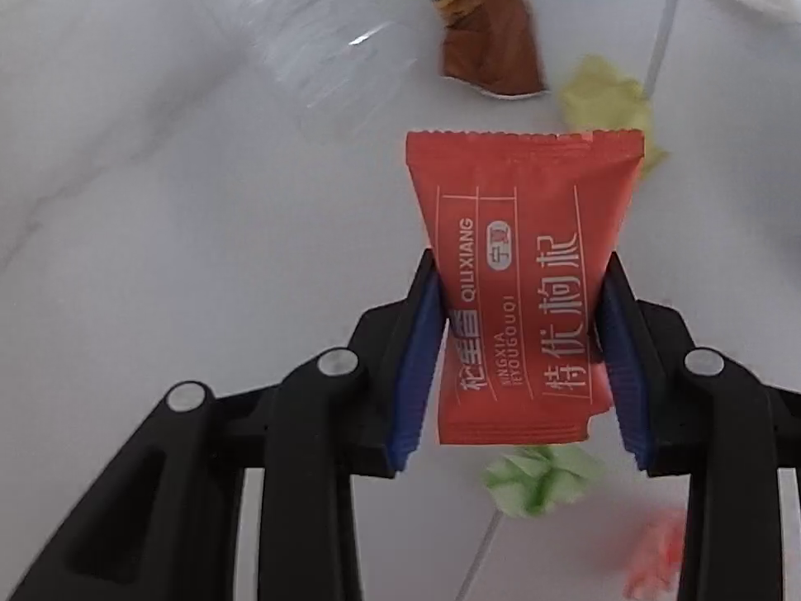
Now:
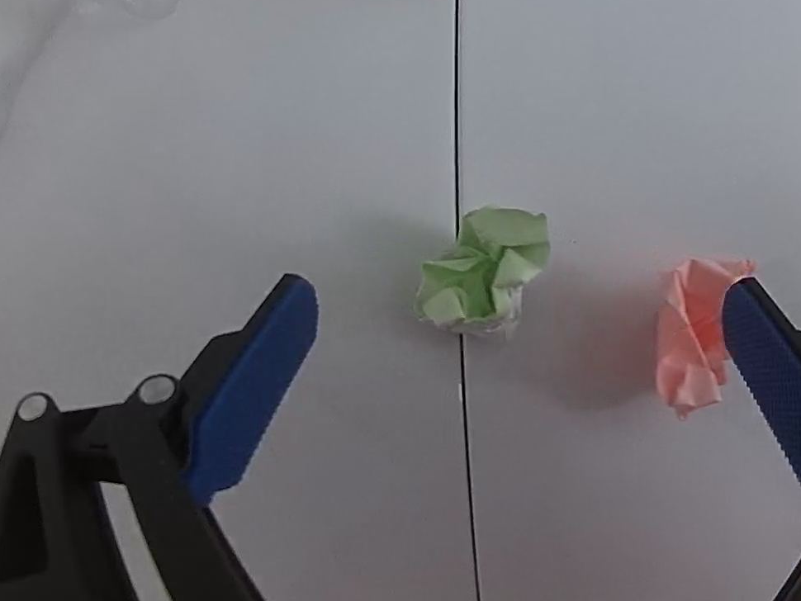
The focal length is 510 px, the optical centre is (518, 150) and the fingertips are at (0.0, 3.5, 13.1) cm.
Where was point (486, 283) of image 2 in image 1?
[541, 488]
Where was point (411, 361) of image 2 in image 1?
[459, 511]
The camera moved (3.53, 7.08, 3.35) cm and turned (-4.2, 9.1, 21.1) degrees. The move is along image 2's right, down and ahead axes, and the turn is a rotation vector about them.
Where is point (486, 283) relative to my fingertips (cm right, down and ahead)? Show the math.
In image 1: (541, 488)
Lens distortion: too large to triangulate
Depth ≈ 13.1 cm
Right of the camera = (x - centre x) · depth / focal length = (486 - 518) · 13.1 / 510 = -0.8 cm
Down from the camera = (y - centre y) · depth / focal length = (283 - 150) · 13.1 / 510 = 3.4 cm
From the fingertips = (right, down, depth) - fingertips = (-0.8, 3.4, 13.1) - (0.0, 3.5, 13.1) = (-0.8, -0.1, 0.0) cm
Between the fingers? yes
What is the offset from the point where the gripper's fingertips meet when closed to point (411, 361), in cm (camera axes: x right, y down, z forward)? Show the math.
In image 1: (459, 511)
Lens distortion: too large to triangulate
Depth ≈ 14.6 cm
Right of the camera ≈ -3.3 cm
Down from the camera ≈ 6.5 cm
From the fingertips = (right, down, depth) - fingertips = (-3.3, 6.5, 14.6) - (0.0, 3.5, 13.1) = (-3.3, 3.0, 1.5) cm
Between the fingers? no
